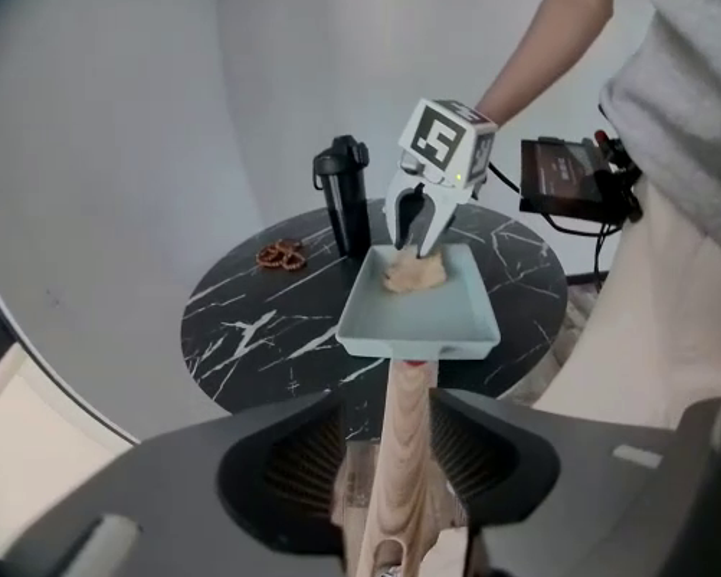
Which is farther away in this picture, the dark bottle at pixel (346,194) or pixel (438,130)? The dark bottle at pixel (346,194), it's more distant.
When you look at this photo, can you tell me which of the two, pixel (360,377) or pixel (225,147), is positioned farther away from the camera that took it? Pixel (225,147) sits farther back.
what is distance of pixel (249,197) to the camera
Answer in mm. Its depth is about 979 millimetres.
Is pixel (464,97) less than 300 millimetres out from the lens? no
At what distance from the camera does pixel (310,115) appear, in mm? The depth is 770 millimetres.
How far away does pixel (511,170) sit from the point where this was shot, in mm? Its depth is about 778 millimetres.
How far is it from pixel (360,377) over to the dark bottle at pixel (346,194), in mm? It comes to 293 millimetres.
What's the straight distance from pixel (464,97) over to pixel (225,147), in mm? Approximately 1024 millimetres.
